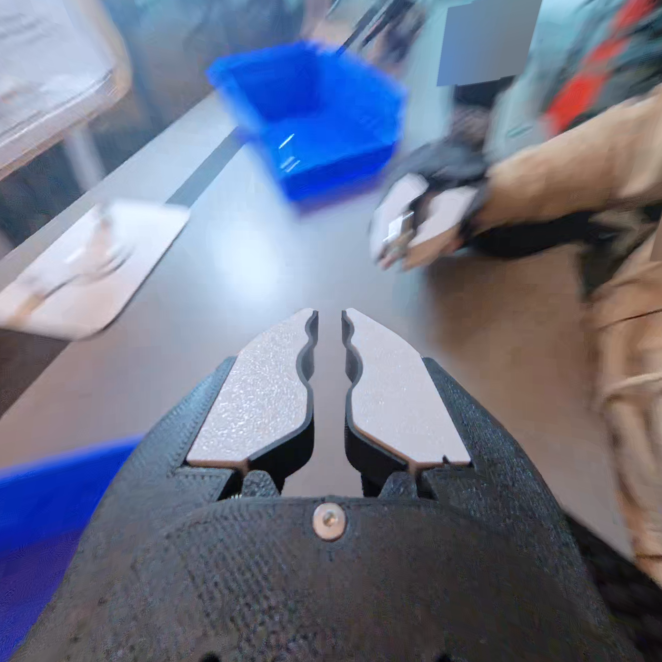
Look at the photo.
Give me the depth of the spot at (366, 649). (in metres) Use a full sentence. The depth of the spot at (366, 649) is 0.037m.
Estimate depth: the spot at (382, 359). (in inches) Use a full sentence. In camera coordinates, the spot at (382, 359) has a depth of 3.7in.
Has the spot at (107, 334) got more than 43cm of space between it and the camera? No.
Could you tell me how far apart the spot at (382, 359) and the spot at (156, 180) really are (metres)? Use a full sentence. Going straight from the spot at (382, 359) to the spot at (156, 180) covers 0.579m.
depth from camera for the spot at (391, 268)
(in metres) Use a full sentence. The distance between the lens and the spot at (391, 268) is 0.368m.
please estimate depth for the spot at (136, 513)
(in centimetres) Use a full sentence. From the viewpoint of this photo, the spot at (136, 513) is 5.4cm away.
